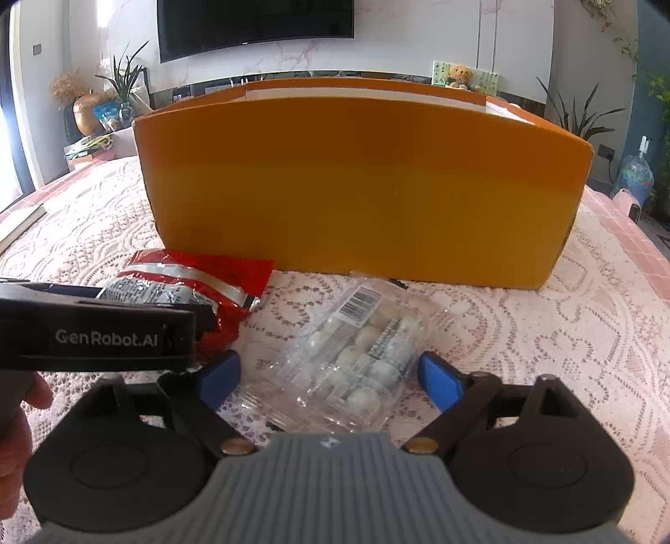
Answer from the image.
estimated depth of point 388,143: 0.149 m
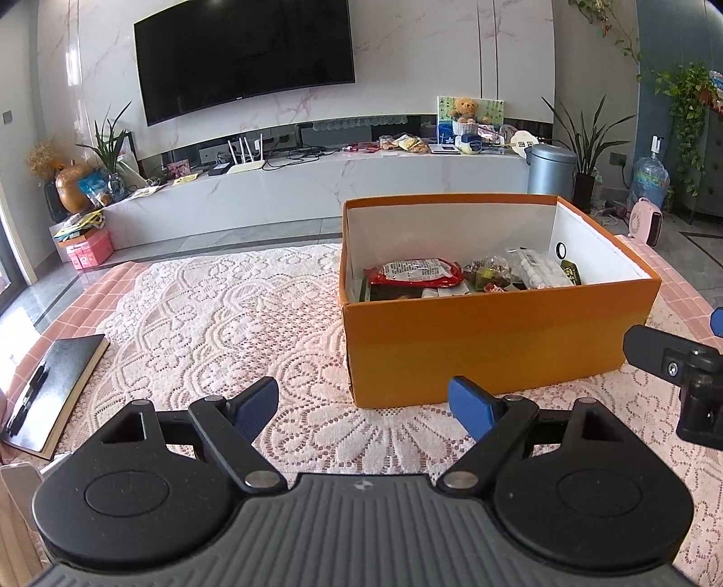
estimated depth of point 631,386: 0.261 m
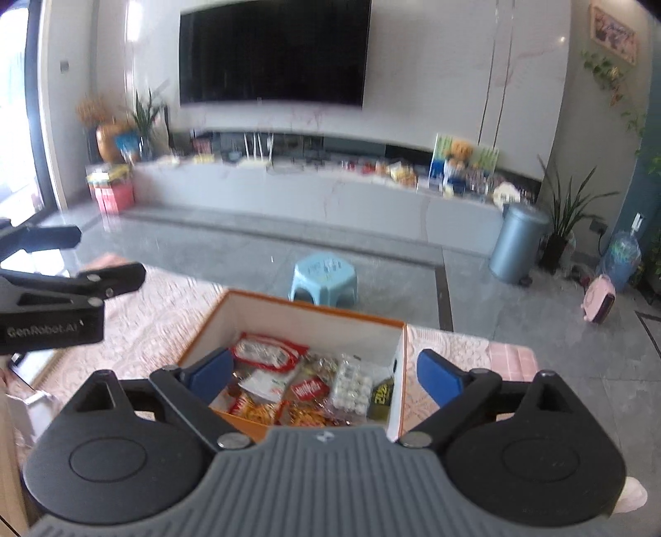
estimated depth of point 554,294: 1.389 m
